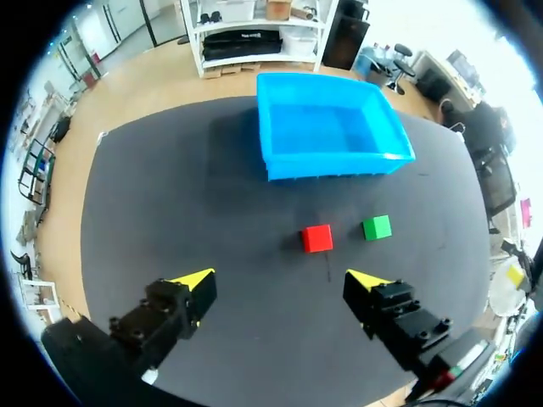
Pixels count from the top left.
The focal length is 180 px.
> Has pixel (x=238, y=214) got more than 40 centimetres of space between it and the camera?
no
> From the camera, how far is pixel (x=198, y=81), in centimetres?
123.3 centimetres
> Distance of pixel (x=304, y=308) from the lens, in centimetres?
21.0 centimetres
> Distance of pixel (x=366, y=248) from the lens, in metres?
0.238 metres
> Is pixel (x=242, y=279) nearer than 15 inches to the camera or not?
yes
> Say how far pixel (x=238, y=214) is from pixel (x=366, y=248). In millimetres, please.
190 millimetres
